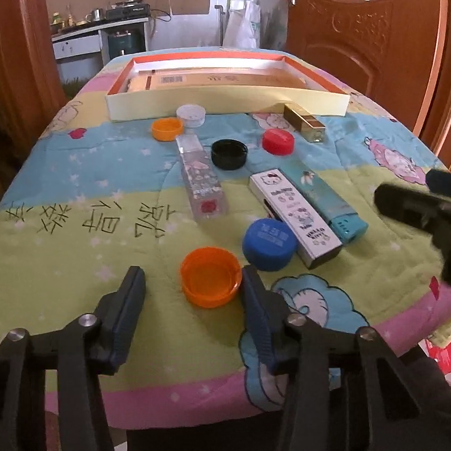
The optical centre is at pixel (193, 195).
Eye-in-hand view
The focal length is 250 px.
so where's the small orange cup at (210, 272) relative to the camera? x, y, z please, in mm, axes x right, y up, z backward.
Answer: (9, -32, -121)
